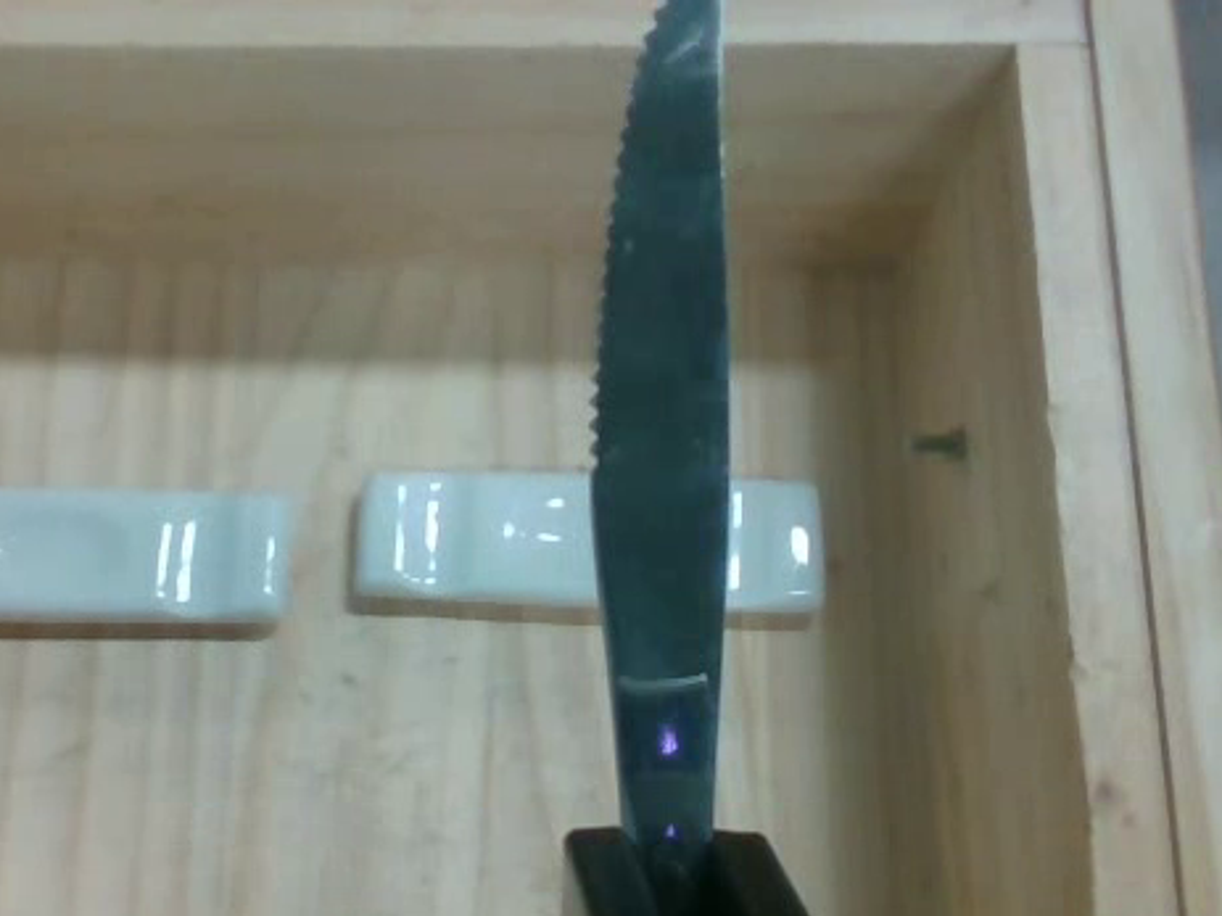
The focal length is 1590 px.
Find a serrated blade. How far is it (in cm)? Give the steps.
Location: (663, 402)
Edges: (595, 425), (727, 425)
Size in pixels = 727 − 595 = 132 px
Physical size ≈ 1.4 cm
Distance = focal length × physical size / size in pixels = 1590 × 1.4 / 132 = 16.9 cm
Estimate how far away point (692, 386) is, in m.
0.174
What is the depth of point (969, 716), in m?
0.344
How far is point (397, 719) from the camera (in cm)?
37.9
